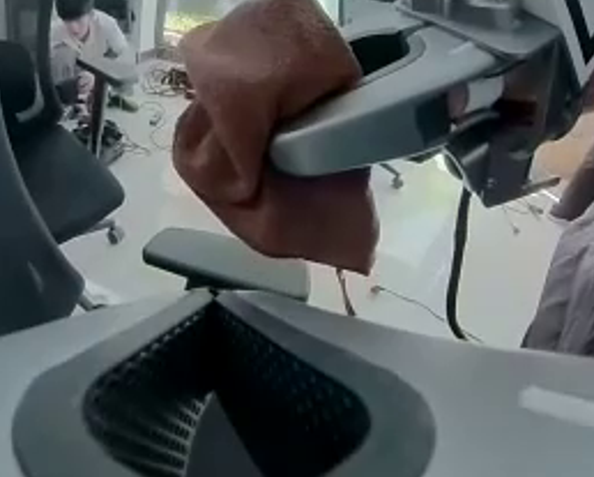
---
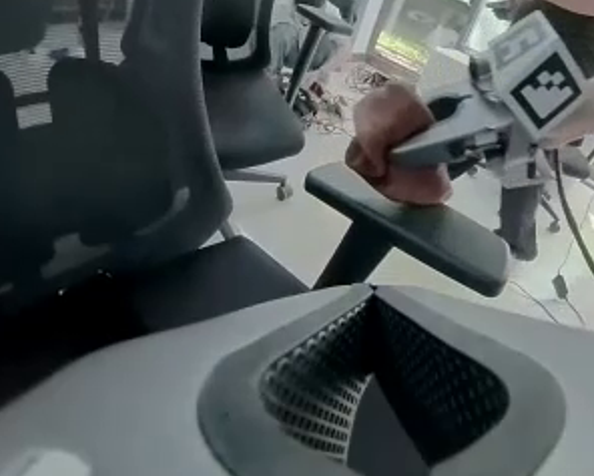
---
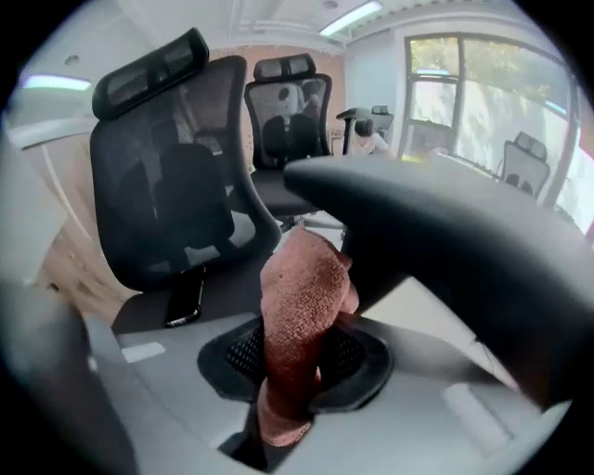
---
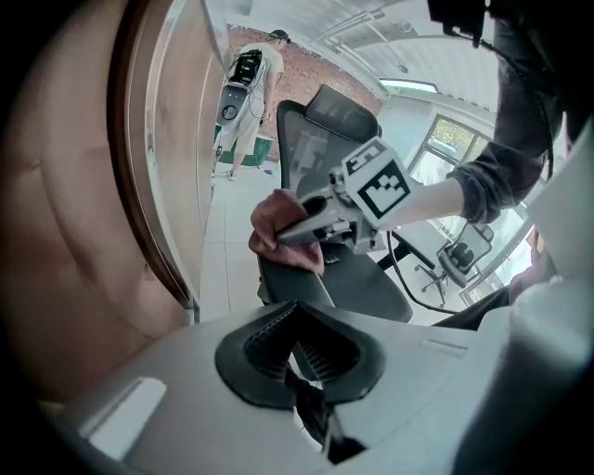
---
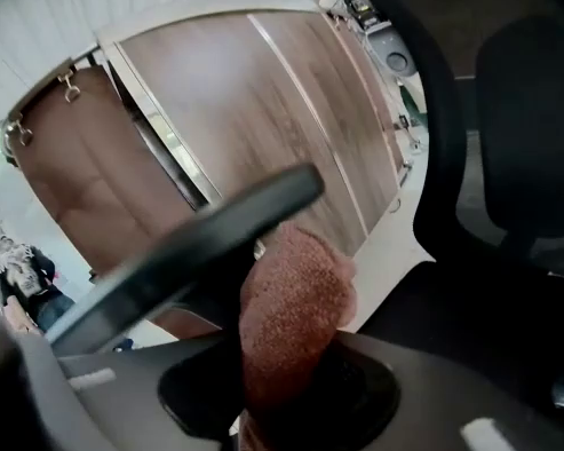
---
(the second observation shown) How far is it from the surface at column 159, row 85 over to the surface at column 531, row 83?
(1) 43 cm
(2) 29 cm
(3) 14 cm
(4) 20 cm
1
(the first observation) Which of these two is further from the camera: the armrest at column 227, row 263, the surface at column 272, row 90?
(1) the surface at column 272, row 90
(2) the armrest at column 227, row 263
2
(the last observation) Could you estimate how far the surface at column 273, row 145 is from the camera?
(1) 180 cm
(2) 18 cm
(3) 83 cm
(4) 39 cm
4
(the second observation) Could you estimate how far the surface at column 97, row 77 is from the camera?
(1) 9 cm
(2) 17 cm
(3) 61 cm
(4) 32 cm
4
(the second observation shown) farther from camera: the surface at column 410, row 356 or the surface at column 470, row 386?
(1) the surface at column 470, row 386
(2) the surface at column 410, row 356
2
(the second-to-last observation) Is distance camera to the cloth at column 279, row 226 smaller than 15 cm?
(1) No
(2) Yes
1
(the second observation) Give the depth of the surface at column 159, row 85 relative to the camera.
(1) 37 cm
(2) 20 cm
1
